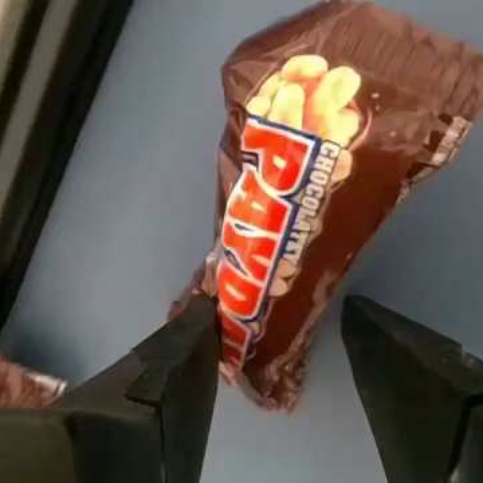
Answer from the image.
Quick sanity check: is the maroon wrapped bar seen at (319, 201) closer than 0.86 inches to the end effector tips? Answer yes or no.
No

